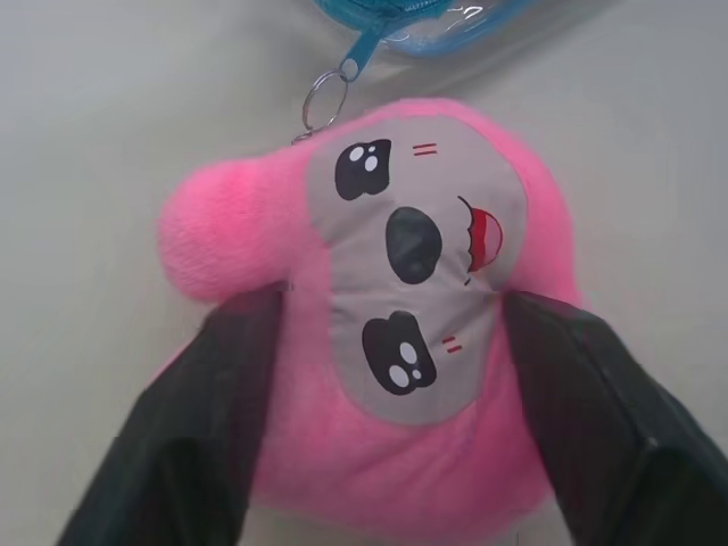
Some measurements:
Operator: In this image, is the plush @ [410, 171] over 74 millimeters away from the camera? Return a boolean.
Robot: True
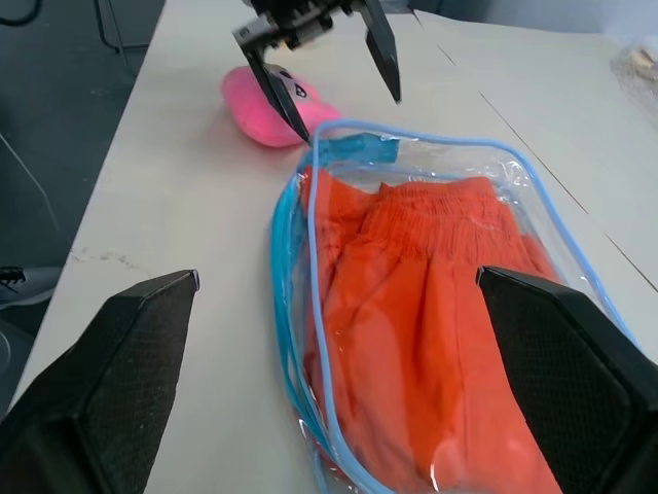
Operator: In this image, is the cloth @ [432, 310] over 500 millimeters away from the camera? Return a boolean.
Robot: False
